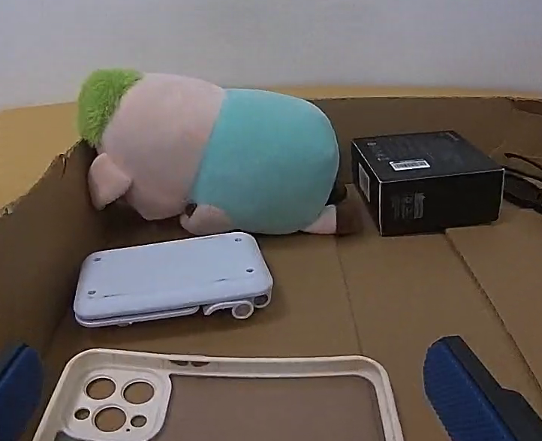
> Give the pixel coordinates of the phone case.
column 221, row 427
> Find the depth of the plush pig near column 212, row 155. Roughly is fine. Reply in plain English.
The camera sees the plush pig near column 212, row 155 at a depth of 284 mm.
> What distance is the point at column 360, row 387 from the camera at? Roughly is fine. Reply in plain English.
As far as I can tell, the point at column 360, row 387 is 203 mm from the camera.
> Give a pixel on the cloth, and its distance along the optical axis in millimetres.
I can't see the cloth here.
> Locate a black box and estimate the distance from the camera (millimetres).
column 426, row 178, 309 mm
